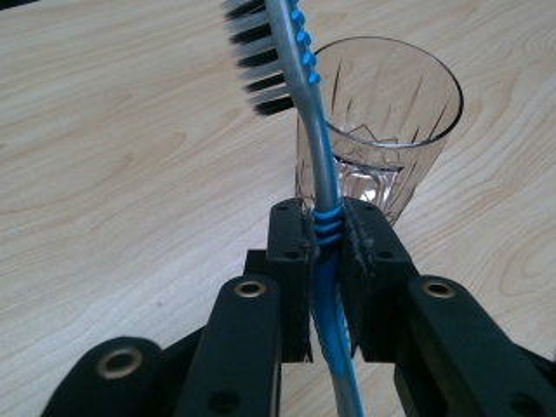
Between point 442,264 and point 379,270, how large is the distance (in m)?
0.185

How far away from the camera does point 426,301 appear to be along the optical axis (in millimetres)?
67

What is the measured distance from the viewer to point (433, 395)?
0.063 meters

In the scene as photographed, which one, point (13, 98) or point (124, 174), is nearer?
point (124, 174)

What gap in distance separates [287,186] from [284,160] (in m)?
0.024

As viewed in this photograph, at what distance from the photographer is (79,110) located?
0.301 m

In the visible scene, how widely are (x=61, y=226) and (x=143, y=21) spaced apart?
227mm

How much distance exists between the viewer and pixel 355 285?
3.34 inches

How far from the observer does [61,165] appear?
0.272 metres

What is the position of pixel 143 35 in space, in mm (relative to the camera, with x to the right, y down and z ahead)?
(-126, -162, 355)

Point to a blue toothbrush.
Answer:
(317, 148)

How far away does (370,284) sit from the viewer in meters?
0.076

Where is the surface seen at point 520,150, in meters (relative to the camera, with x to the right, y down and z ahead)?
(0.191, -0.046, 0.292)

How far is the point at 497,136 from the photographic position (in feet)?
0.983

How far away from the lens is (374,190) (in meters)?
0.171

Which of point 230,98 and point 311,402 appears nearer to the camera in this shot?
point 311,402

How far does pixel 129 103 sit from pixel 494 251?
0.293 meters

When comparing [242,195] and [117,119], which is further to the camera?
[117,119]
